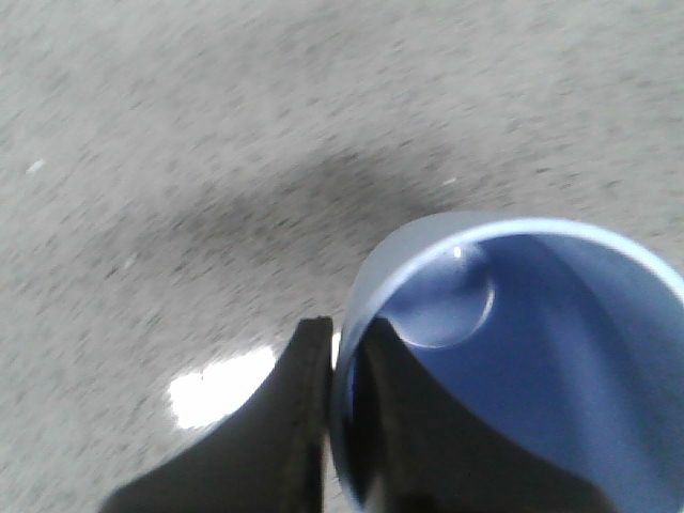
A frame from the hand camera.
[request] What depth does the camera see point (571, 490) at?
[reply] 63 millimetres.
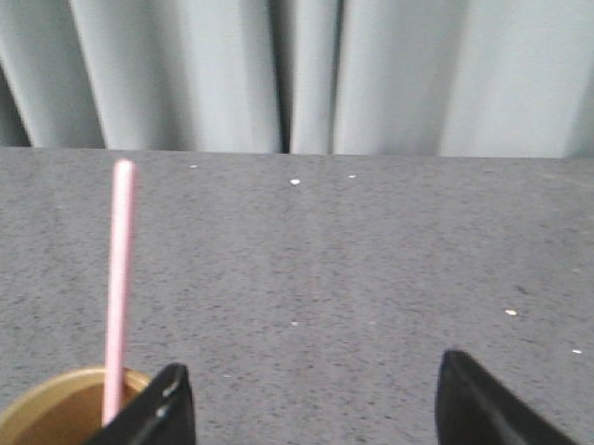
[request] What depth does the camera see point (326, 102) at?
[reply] 608 millimetres.
